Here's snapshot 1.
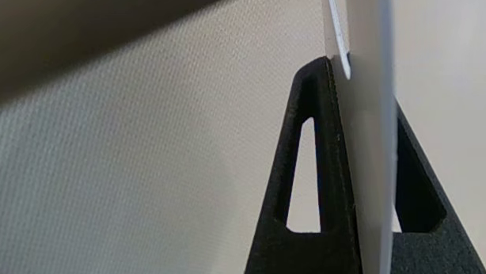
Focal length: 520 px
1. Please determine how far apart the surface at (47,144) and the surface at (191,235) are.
Approximately 9.0 cm
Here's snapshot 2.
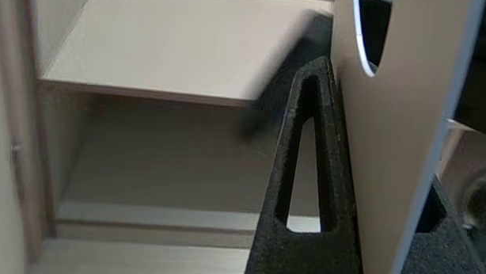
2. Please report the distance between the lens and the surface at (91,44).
Approximately 98.8 cm
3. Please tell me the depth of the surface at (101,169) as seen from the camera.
Approximately 121.6 cm
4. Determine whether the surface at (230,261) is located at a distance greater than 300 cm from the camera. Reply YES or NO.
NO
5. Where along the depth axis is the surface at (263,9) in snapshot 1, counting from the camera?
Approximately 20.9 cm
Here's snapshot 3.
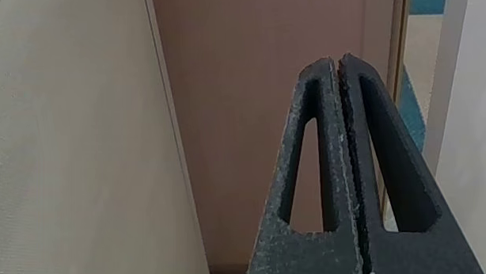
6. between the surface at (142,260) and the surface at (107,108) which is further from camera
The surface at (142,260)
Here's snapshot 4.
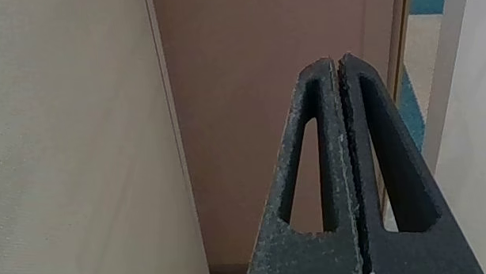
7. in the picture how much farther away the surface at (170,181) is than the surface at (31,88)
Approximately 33.8 cm
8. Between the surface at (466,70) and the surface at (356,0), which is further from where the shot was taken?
The surface at (356,0)
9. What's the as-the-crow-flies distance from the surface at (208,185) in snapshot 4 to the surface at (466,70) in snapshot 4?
Approximately 48.1 cm
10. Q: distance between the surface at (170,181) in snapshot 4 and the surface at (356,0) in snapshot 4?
Approximately 33.5 cm
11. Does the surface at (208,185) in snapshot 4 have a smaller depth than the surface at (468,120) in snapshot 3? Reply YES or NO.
NO
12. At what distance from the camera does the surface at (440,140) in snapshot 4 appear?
Approximately 59.7 cm
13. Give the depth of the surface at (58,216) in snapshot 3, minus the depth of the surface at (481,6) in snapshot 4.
-13.7 cm
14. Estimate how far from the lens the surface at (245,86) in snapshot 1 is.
Approximately 22.2 cm
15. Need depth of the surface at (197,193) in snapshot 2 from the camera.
Approximately 125.4 cm
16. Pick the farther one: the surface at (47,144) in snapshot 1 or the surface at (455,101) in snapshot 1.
The surface at (455,101) in snapshot 1
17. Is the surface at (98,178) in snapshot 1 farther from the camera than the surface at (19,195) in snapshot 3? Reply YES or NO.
NO
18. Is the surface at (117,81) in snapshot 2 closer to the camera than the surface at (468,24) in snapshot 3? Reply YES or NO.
NO
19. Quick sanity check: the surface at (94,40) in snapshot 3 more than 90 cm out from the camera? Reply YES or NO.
NO
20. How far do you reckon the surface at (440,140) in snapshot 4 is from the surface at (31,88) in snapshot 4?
Approximately 45.9 cm
